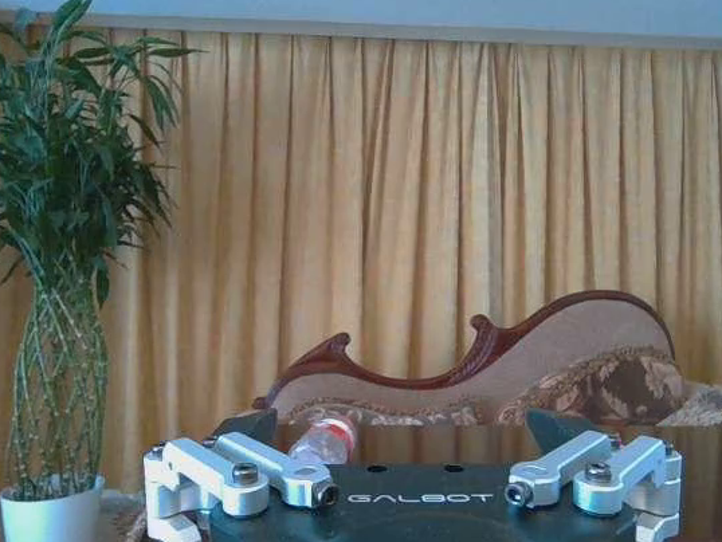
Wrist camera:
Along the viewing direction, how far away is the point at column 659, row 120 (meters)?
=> 2.76
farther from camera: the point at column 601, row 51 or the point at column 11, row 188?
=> point at column 601, row 51
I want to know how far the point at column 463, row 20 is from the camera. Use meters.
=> 2.46
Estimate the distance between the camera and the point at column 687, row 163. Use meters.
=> 2.76
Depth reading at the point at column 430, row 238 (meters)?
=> 2.68
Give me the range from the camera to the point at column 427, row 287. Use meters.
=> 2.66
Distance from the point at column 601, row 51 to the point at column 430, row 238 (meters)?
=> 1.35
